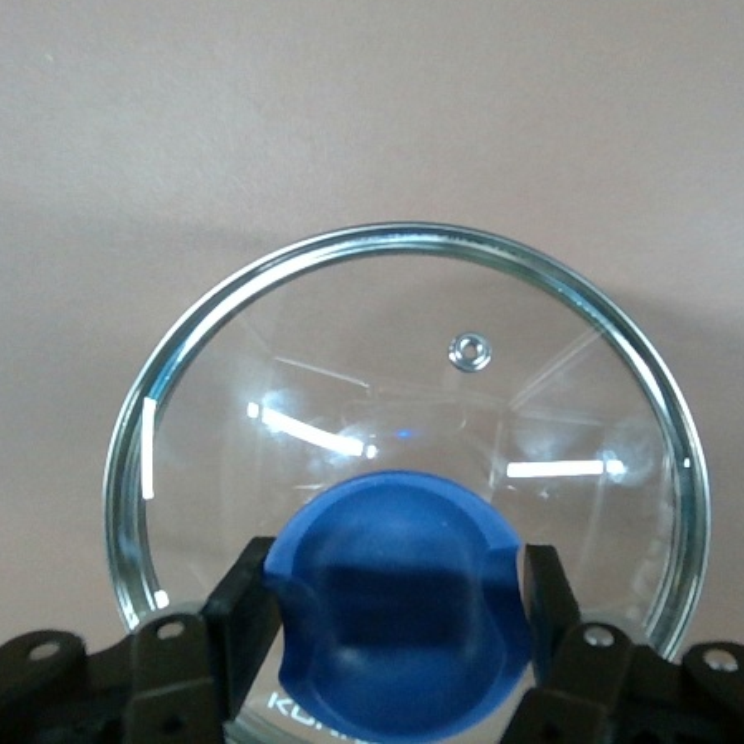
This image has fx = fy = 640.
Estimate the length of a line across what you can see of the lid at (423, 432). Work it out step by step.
Physical size ~ 16.6 cm
Edges: (120, 417), (699, 447)
Size in the image = sqrt((699 - 120)**2 + (447 - 417)**2) = 580 px
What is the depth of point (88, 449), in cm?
35.0
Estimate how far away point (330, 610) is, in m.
0.14
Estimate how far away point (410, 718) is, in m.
0.14
